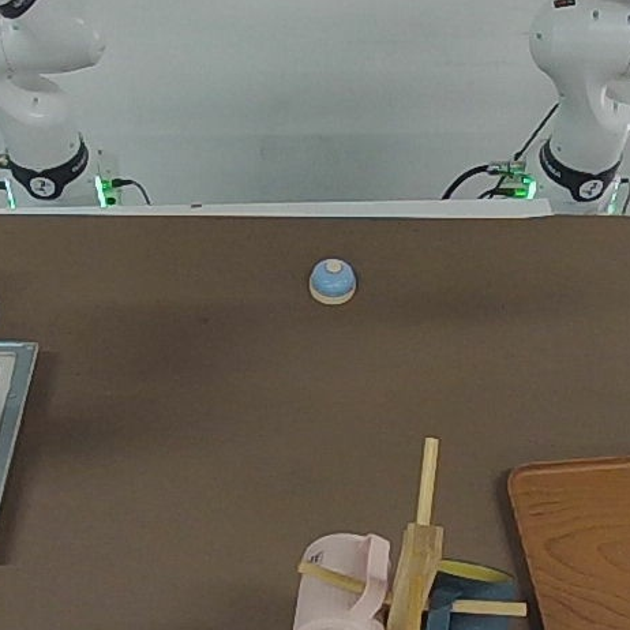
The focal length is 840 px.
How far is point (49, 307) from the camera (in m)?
1.14
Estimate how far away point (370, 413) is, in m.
1.05
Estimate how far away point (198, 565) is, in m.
0.92
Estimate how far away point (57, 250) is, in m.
1.20
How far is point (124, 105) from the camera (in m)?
1.81
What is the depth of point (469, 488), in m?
0.99
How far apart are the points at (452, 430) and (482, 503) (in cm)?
10.5
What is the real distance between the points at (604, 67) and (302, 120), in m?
0.84
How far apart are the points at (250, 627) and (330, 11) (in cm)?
125.4
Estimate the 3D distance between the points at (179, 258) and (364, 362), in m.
0.32
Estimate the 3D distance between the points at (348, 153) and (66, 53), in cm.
93.3
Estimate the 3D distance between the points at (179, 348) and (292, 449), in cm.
21.4
